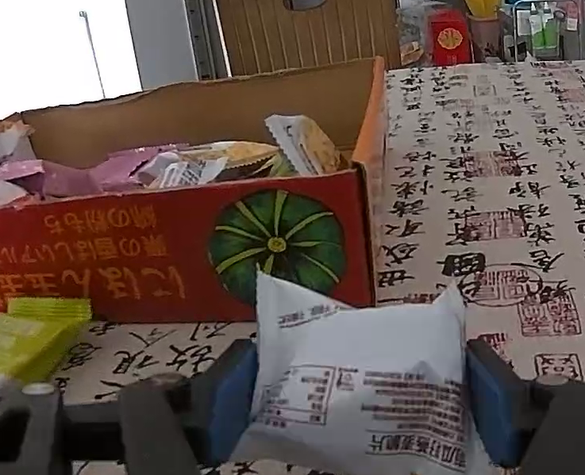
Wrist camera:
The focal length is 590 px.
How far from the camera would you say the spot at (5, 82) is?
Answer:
The camera is 294 cm from the spot at (5, 82).
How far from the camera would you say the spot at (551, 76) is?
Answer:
The camera is 58 cm from the spot at (551, 76).
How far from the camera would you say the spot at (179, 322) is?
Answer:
The camera is 27 cm from the spot at (179, 322).
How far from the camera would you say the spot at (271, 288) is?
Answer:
The camera is 15 cm from the spot at (271, 288).
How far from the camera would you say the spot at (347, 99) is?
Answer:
The camera is 43 cm from the spot at (347, 99).
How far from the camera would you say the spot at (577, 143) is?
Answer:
The camera is 39 cm from the spot at (577, 143).
